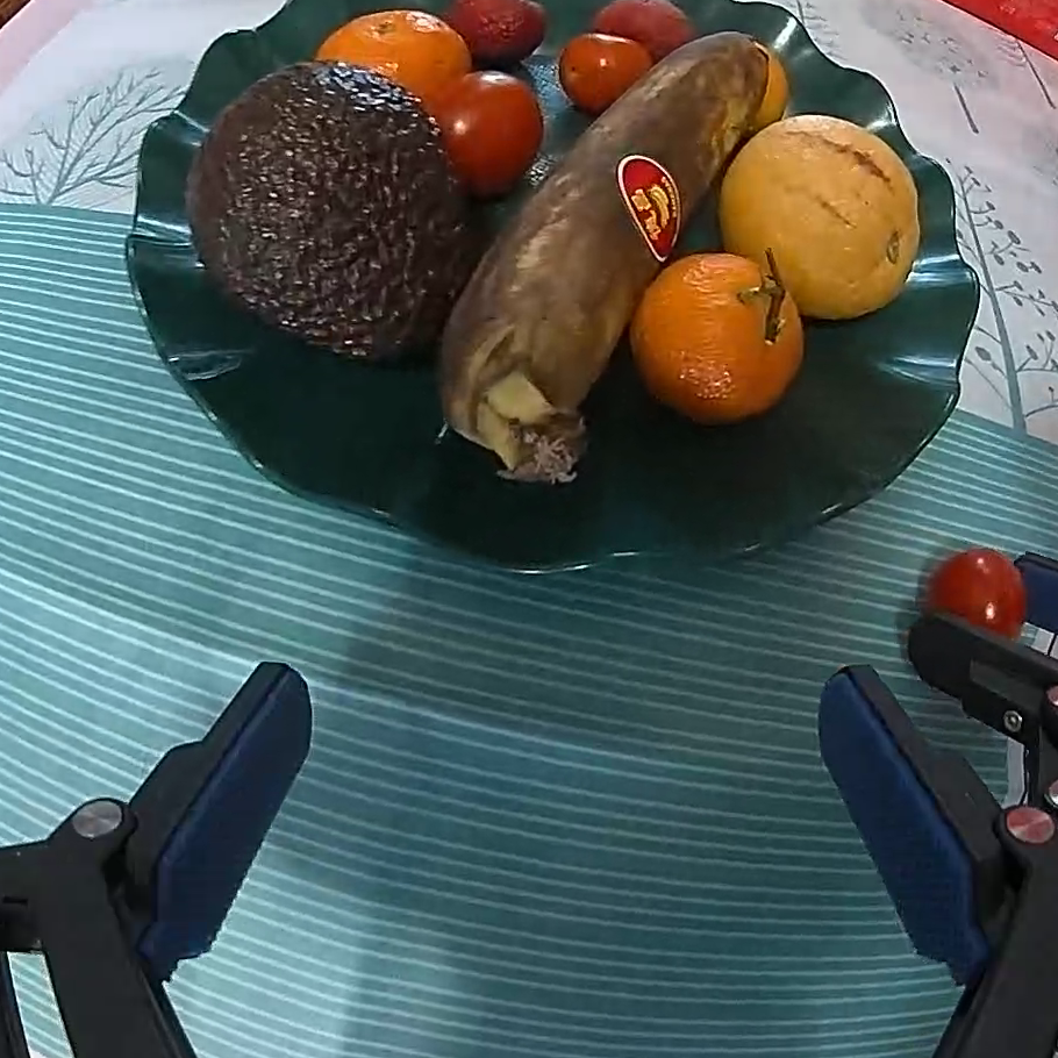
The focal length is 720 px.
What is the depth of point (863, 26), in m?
0.280
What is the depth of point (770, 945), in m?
0.131
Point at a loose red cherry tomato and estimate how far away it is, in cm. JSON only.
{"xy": [976, 587], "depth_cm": 14.7}
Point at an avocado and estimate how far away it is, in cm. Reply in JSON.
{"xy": [326, 208], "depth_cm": 12.3}
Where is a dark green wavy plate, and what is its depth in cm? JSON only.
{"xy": [849, 438], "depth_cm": 16.0}
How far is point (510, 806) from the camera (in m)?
0.138
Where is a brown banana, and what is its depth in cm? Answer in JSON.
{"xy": [595, 241], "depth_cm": 14.3}
